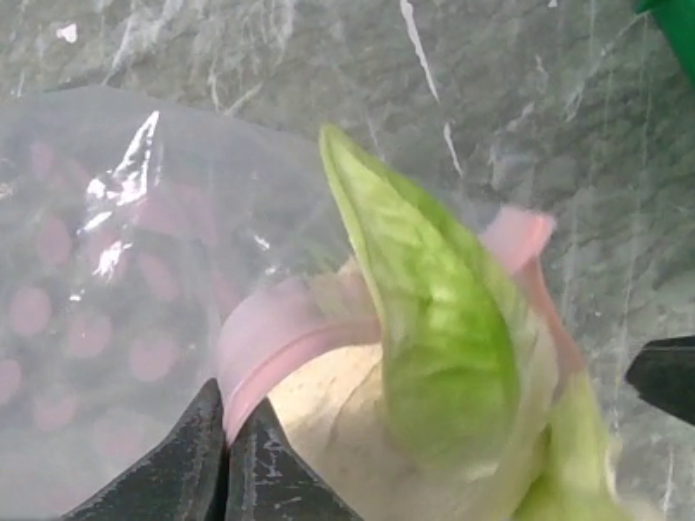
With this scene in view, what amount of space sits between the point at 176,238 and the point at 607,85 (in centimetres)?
23.0

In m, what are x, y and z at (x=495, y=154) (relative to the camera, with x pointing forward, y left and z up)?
(0.387, -0.073, 0.052)

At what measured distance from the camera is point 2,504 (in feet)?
1.23

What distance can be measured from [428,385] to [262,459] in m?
0.08

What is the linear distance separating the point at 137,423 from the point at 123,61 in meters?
0.20

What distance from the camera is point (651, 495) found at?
0.36 metres

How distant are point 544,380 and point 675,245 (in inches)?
8.90

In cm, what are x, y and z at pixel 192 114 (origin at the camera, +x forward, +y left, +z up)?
(39.8, 8.4, 7.8)

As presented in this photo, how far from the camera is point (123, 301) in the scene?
387mm

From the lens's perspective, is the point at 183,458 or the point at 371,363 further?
the point at 371,363

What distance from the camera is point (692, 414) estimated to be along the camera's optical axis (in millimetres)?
159

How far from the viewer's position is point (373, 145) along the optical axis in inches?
15.40

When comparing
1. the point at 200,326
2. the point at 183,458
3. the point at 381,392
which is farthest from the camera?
the point at 200,326

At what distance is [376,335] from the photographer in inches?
6.71

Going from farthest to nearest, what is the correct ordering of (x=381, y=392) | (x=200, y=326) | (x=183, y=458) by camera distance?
1. (x=200, y=326)
2. (x=381, y=392)
3. (x=183, y=458)

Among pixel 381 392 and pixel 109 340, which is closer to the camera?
pixel 381 392

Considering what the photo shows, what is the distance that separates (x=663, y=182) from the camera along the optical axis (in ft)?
1.25

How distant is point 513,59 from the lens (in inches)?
15.48

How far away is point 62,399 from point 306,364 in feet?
0.87

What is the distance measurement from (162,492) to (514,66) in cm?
34.7

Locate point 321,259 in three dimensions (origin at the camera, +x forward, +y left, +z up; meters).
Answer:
(0.381, 0.014, 0.000)

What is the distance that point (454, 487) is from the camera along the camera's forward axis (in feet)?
0.58
